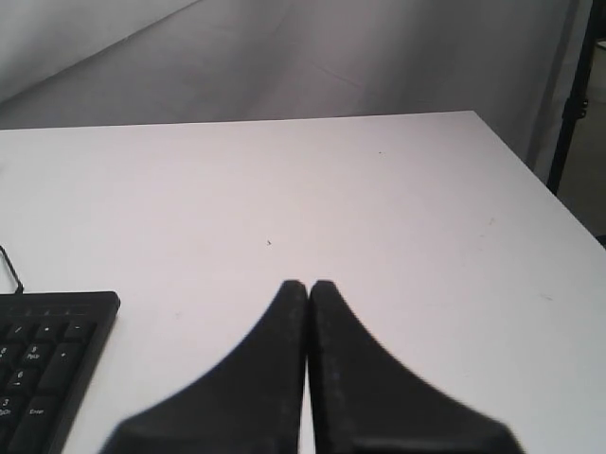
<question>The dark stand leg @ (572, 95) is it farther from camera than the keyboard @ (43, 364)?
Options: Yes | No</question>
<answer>Yes</answer>
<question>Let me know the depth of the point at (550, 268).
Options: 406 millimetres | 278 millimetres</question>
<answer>406 millimetres</answer>
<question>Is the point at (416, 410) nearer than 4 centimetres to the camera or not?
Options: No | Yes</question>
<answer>No</answer>
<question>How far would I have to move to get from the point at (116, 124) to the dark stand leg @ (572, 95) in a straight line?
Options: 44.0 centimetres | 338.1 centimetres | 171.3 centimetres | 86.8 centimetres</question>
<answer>86.8 centimetres</answer>
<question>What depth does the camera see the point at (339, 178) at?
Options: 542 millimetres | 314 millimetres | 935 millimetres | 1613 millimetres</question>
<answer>542 millimetres</answer>
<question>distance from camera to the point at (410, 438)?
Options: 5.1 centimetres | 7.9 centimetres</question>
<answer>5.1 centimetres</answer>
